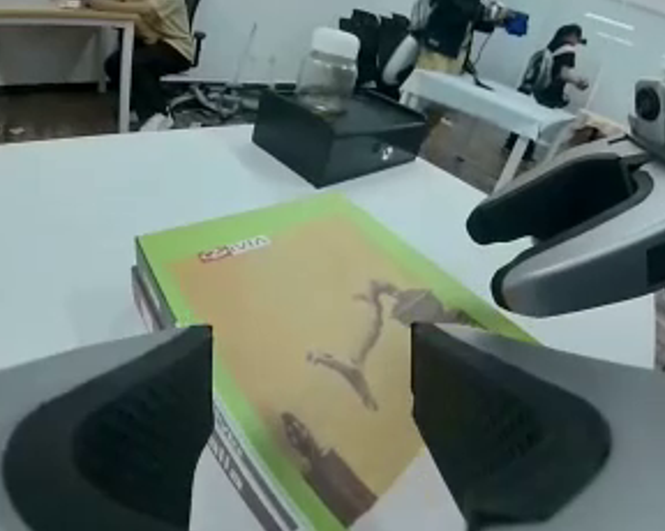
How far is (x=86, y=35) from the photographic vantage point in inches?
74.86

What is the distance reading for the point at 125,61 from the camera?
5.033 ft

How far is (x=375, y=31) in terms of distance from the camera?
9.655 feet

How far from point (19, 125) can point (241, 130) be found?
7.214 feet

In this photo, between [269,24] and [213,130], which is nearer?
[213,130]

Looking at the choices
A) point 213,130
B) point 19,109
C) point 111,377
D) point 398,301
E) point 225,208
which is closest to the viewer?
point 111,377

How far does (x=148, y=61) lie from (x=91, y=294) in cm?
223.4

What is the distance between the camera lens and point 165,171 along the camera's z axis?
1.146ft

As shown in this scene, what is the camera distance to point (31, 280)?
20.4 centimetres

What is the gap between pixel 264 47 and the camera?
2.991 meters

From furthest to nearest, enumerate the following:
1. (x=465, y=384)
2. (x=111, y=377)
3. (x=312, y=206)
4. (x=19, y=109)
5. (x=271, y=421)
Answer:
(x=19, y=109) → (x=312, y=206) → (x=271, y=421) → (x=465, y=384) → (x=111, y=377)

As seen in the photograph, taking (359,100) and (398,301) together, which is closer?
(398,301)

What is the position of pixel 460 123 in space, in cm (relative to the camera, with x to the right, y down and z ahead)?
(158.3, -163.9, 383.8)

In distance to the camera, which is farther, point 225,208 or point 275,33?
point 275,33

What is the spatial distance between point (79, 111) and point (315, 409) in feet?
8.940

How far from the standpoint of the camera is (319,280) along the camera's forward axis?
0.200m

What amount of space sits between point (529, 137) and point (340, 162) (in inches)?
60.93

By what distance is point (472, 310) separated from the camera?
0.694 ft

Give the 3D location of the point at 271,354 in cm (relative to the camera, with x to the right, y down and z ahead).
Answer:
(-2.6, 4.0, 15.8)

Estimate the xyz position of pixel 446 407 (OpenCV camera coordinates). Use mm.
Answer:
(29, 38, 91)

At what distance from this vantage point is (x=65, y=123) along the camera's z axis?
5.777 ft

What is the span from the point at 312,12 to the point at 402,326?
3917mm

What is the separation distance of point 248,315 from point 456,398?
0.355ft
